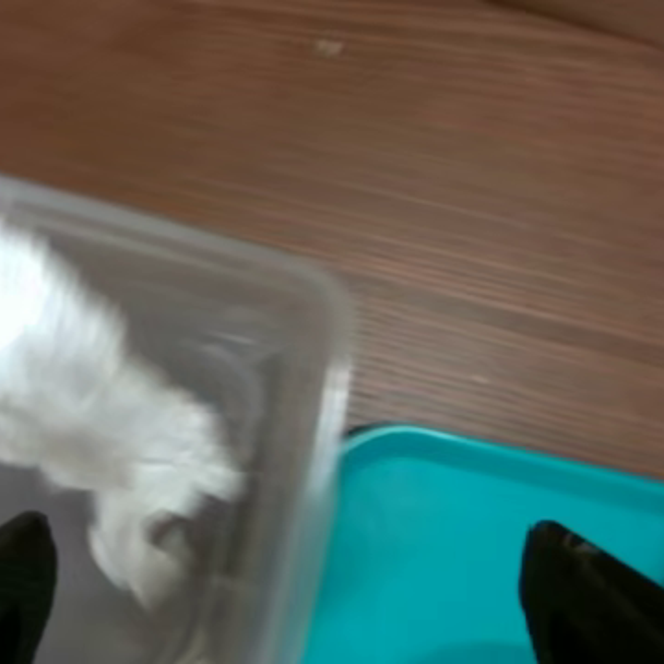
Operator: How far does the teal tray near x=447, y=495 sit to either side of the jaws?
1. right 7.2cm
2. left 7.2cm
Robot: 1. right 7.2cm
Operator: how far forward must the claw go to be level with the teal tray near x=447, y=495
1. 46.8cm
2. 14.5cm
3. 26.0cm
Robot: 2. 14.5cm
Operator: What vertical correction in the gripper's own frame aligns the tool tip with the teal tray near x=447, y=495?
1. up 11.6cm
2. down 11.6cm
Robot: 2. down 11.6cm
